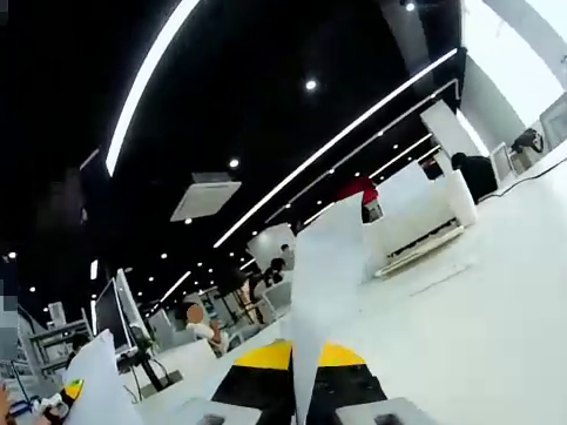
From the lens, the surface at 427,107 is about 15 ft away.
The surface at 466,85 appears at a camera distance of 12 ft.
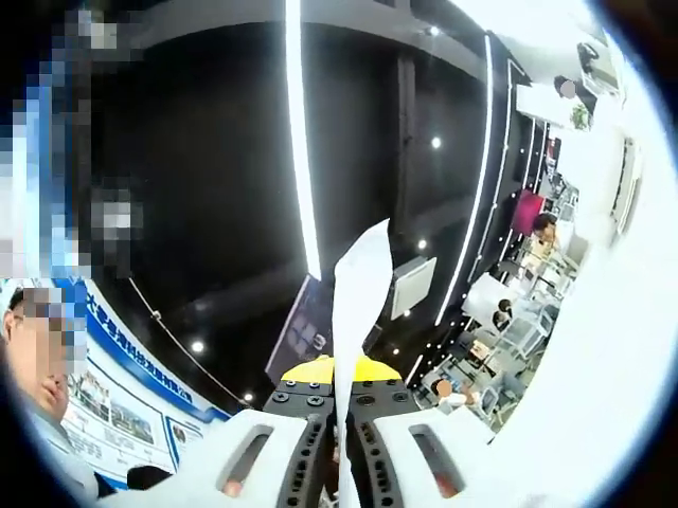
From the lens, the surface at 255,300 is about 8 ft away.
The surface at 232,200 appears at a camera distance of 6 ft.
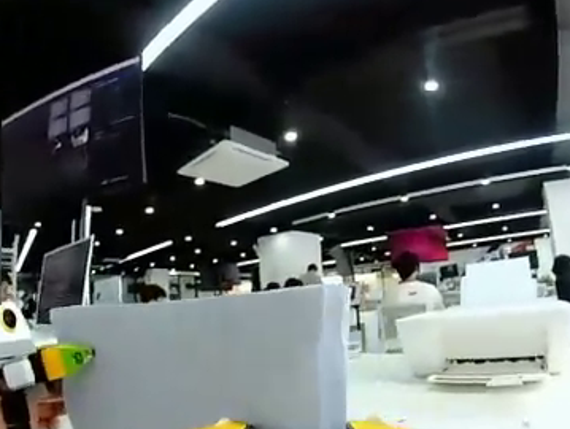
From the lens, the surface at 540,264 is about 15 ft away.
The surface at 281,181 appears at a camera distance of 15 ft.
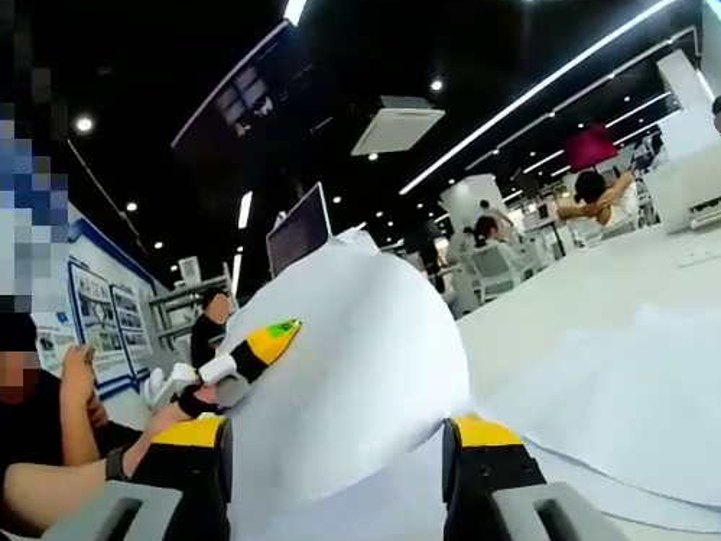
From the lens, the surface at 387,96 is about 9 ft away.
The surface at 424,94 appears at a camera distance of 10 ft.
